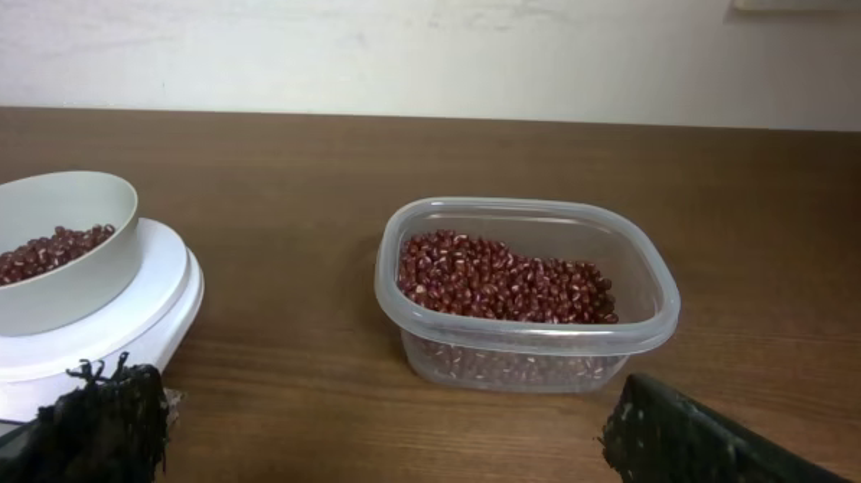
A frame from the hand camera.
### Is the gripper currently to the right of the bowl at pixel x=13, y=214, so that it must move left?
yes

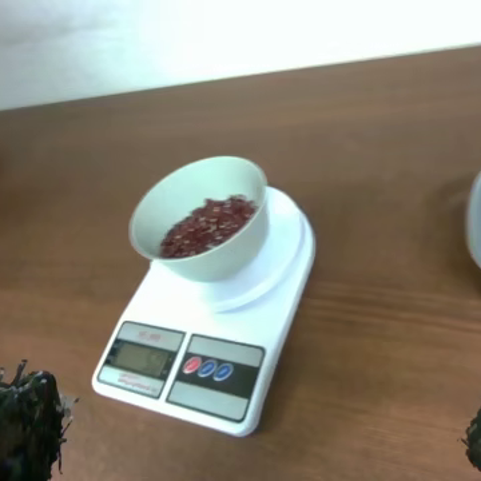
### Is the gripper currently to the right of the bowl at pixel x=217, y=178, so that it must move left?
yes

